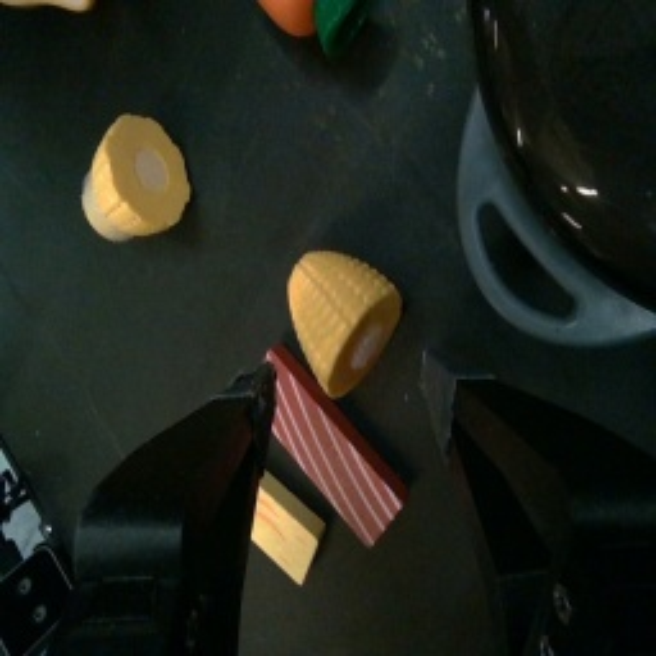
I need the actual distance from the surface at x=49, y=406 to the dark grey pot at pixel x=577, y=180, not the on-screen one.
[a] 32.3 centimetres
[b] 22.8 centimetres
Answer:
a
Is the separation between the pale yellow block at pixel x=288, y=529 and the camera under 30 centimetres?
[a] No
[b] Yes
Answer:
b
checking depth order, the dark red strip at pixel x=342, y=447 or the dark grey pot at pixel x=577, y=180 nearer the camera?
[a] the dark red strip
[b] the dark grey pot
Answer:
b
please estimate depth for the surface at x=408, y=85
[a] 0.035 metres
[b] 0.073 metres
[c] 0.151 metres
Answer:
c
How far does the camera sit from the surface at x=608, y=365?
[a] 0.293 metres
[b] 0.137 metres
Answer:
b
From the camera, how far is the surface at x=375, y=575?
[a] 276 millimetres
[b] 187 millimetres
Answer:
b
